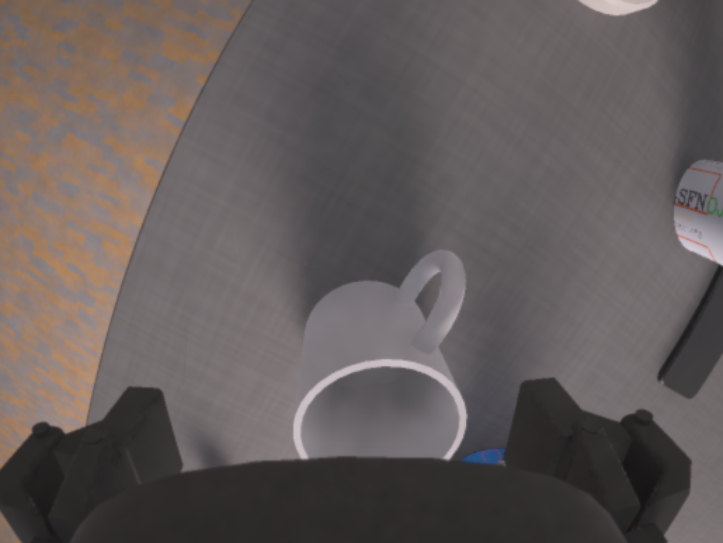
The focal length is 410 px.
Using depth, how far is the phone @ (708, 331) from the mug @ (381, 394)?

around 27.3cm

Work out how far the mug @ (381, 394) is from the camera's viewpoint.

around 23.5cm

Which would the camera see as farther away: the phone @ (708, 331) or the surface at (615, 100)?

the phone @ (708, 331)

